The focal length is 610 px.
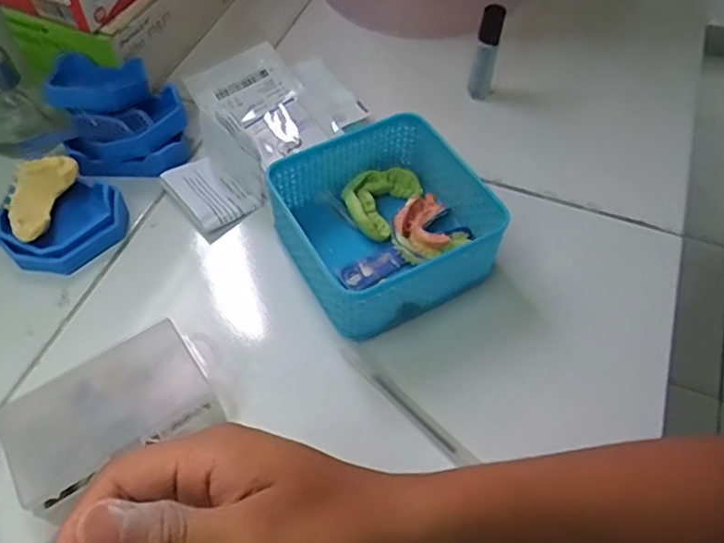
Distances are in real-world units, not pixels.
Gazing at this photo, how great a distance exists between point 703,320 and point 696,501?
1.392 meters

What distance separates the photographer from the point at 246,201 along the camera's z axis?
1.594 feet

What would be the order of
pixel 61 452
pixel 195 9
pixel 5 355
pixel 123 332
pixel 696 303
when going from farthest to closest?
pixel 696 303, pixel 123 332, pixel 195 9, pixel 5 355, pixel 61 452

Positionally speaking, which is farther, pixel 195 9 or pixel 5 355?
pixel 195 9

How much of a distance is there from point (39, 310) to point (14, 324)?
0.019m

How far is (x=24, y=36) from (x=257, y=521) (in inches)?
19.35

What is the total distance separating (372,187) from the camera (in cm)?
46.9

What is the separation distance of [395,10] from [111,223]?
1.215 feet

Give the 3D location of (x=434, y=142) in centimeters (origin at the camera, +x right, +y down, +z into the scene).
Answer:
(5.2, -9.3, 44.4)

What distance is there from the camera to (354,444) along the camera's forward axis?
0.385m

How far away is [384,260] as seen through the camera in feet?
1.470

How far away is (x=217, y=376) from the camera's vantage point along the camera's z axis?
0.393 m

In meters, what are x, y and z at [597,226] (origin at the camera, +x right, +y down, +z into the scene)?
(0.184, -0.035, 0.484)

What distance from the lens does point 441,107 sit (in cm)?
59.8

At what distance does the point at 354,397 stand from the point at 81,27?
36.5 centimetres

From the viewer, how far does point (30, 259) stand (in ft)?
1.438

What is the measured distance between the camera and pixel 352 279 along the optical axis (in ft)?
1.444

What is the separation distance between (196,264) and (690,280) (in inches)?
48.93

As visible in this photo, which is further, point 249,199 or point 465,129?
point 465,129

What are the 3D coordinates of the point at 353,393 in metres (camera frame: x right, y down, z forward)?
(-0.006, 0.080, 0.400)

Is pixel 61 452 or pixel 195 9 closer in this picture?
pixel 61 452

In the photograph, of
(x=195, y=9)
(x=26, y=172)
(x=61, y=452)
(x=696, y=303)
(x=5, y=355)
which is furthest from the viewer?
(x=696, y=303)

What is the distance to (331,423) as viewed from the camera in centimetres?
39.1
